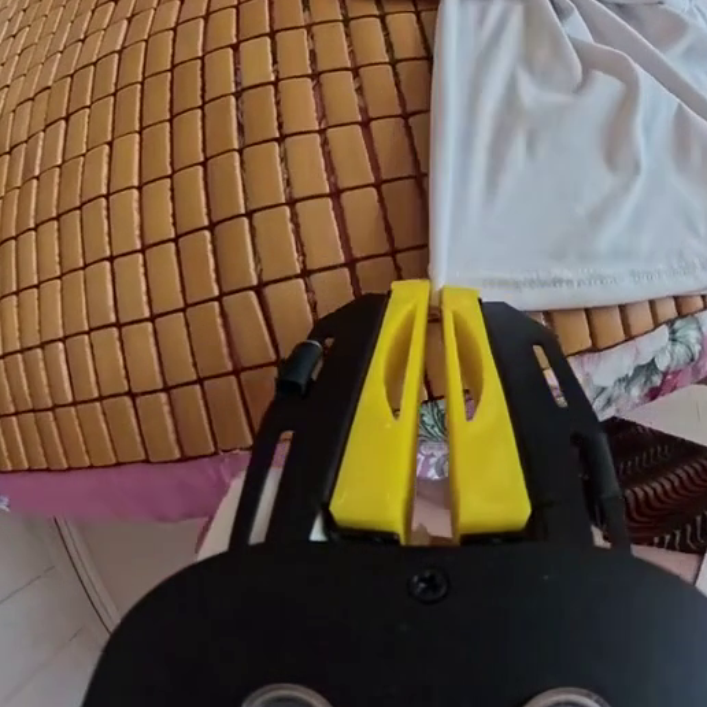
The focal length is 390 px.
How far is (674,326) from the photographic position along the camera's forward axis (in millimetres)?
224

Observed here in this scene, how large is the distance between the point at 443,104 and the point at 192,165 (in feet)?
0.585

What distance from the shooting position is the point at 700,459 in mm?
414

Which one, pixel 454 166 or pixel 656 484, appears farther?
pixel 656 484

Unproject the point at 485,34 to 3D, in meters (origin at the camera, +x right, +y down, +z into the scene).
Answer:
(0.088, -0.235, 0.210)

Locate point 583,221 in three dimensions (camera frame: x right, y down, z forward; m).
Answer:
(0.151, -0.085, 0.215)

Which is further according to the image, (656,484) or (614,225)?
(656,484)

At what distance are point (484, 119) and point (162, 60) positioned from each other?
0.265 meters

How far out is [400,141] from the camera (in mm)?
228

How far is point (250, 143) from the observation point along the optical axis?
235 mm

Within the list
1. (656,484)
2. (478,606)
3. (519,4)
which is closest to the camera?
(478,606)

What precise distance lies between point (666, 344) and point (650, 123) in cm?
17.7

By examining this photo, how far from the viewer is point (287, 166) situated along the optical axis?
0.766 feet

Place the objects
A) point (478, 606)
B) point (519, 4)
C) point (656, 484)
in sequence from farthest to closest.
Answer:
point (656, 484) → point (519, 4) → point (478, 606)

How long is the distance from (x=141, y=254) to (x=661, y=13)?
1.625 ft

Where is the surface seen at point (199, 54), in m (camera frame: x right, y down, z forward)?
(-0.136, -0.221, 0.237)

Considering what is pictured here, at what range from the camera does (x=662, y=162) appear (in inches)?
8.15

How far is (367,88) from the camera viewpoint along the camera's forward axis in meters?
0.227

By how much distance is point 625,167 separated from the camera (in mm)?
207

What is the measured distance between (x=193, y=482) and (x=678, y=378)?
1.276ft

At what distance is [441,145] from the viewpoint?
0.214 metres

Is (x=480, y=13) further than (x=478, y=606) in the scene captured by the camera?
Yes

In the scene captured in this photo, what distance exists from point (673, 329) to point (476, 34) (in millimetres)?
275
